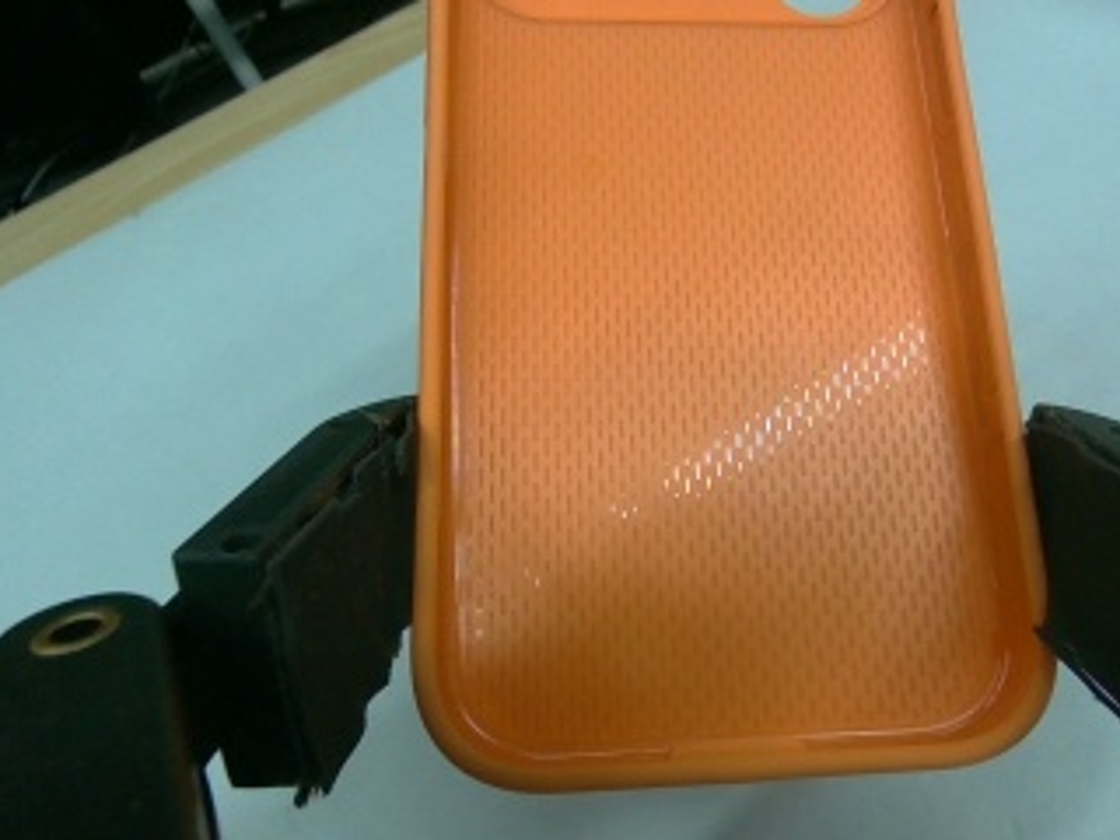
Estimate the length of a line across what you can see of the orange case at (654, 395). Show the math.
True span ≈ 6.8 cm
Endpoints: (421, 395), (1013, 395)
Span in the image = 1013 - 421 = 592 px
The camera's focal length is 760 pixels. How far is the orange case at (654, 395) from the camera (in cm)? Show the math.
Depth = focal length · true span / span in the image = 760 · 6.8 / 592 = 8.7 cm
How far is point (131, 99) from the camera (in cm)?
140.3
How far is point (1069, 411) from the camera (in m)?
0.084
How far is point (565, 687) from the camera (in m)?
0.084
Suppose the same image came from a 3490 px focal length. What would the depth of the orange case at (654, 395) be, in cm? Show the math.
Depth = focal length · true span / span in the image = 3490 · 6.8 / 592 = 40.1 cm
